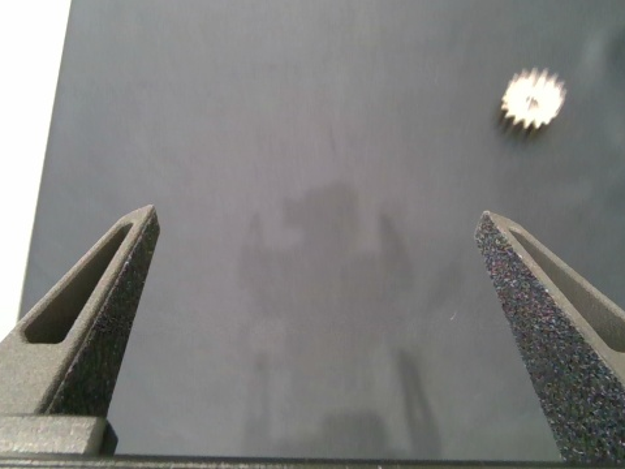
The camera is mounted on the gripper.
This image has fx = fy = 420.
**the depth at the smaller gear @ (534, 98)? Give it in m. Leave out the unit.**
0.342

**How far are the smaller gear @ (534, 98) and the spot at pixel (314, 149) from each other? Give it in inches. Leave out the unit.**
7.0

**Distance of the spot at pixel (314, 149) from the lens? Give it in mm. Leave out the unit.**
368

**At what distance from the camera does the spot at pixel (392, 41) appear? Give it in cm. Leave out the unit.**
40.3

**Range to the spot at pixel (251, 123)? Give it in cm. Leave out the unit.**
38.2

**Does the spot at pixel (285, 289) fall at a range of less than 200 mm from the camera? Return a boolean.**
False

